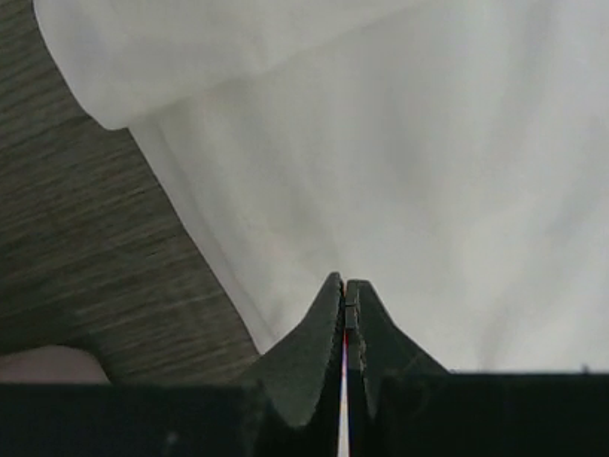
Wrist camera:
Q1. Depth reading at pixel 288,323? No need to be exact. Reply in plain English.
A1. Approximately 192 mm.

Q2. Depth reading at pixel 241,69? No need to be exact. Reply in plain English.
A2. Approximately 158 mm.

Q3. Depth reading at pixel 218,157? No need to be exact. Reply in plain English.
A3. Approximately 172 mm.

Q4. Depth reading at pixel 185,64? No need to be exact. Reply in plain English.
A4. Approximately 160 mm.

